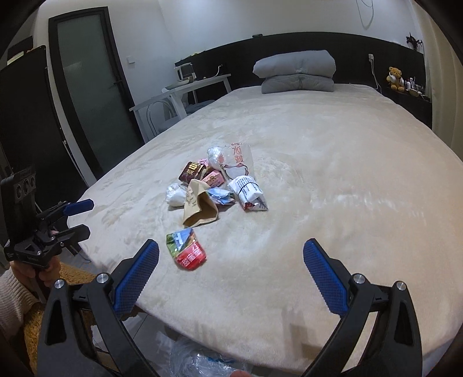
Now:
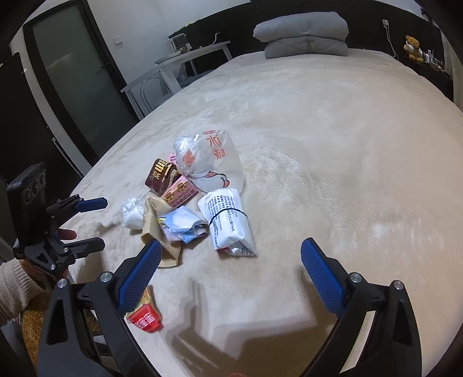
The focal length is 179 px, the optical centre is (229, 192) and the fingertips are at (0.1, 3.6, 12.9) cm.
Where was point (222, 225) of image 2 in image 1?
[249, 189]
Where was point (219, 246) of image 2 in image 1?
[248, 200]
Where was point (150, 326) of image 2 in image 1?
[197, 259]
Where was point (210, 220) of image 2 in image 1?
[240, 190]
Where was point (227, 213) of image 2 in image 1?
[251, 184]
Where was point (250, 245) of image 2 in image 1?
[265, 201]
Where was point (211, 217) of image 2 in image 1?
[240, 188]
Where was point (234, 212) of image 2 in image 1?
[255, 184]
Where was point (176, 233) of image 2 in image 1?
[218, 198]
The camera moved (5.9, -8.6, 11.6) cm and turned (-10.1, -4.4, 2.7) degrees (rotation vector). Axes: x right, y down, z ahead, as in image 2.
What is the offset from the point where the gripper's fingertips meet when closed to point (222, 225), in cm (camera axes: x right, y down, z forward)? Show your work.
Same point in image 1: (249, 189)
Lens distortion: small
With the camera's turn undone = (249, 189) rotated by (10.1, 4.4, -2.7) degrees = (263, 155)
Disparity in y = 155 − 225 = -70 px
Pixels from centre = 155 − 192 = -37 px
Depth = (focal length × move down − pixels from centre × move ahead) ÷ disparity = (179 × (-8.6) − (-37) × 11.6) ÷ (-70) = (-1539.4 − (-429.2)) ÷ (-70) = -1110.2 ÷ (-70) = 15.9 cm
Right of the camera = (x − centre x) × depth ÷ focal length = (222 − 229) × 15.9 ÷ 179 = -0.6 cm
Down from the camera = (y − centre y) × depth ÷ focal length = (225 − 192) × 15.9 ÷ 179 = 2.9 cm
From the fingertips = (right, down, depth) − fingertips = (-0.6, 2.9, 15.9) − (0.1, 3.6, 12.9) = (-0.7, -0.7, 3.0) cm
Is that point where the fingertips would close? no
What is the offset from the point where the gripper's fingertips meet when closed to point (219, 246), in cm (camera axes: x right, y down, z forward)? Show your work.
Same point in image 1: (248, 200)
Lens distortion: small
With the camera's turn undone = (248, 200) rotated by (10.1, 4.4, -2.7) degrees = (262, 167)
Disparity in y = 167 − 246 = -79 px
Pixels from centre = 167 − 192 = -25 px
Depth = (focal length × move down − pixels from centre × move ahead) ÷ disparity = (179 × (-8.6) − (-25) × 11.6) ÷ (-79) = (-1539.4 − (-290)) ÷ (-79) = -1249.4 ÷ (-79) = 15.8 cm
Right of the camera = (x − centre x) × depth ÷ focal length = (219 − 229) × 15.8 ÷ 179 = -0.9 cm
Down from the camera = (y − centre y) × depth ÷ focal length = (246 − 192) × 15.8 ÷ 179 = 4.8 cm
From the fingertips = (right, down, depth) − fingertips = (-0.9, 4.8, 15.8) − (0.1, 3.6, 12.9) = (-1.0, 1.2, 2.9) cm
Is that point where the fingertips would close? no
